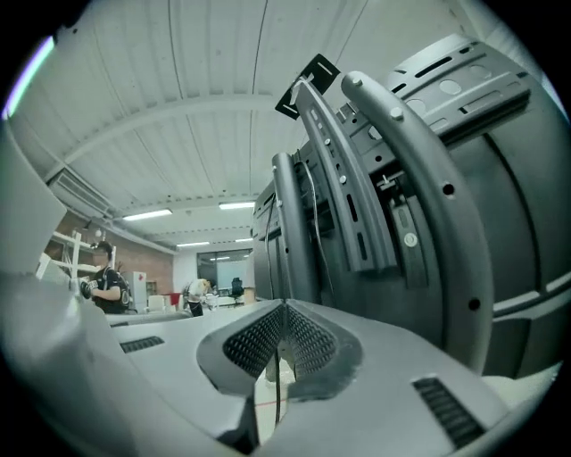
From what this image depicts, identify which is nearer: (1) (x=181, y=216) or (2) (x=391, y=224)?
(2) (x=391, y=224)

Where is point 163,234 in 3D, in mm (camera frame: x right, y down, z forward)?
(-4310, 53, 3834)

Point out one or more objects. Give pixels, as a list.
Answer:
- thin dark cable [277,388]

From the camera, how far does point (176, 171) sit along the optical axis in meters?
1.739

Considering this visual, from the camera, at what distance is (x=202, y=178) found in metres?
2.054

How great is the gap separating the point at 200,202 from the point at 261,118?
210.4cm

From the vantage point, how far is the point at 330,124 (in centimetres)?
20.9

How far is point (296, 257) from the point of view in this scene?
21.6 cm

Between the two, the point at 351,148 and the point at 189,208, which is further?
the point at 189,208

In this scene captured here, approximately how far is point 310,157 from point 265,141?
1.814m

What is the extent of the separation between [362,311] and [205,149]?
2.250 meters

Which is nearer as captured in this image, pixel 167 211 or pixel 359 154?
pixel 359 154

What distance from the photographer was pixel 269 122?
4.568ft

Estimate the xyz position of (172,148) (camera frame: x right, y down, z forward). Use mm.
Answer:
(-1539, -1151, 1345)

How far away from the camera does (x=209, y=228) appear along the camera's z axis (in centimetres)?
420.4

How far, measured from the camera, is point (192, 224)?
3670mm

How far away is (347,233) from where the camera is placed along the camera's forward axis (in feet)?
0.606

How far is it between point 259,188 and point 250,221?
1.822 m
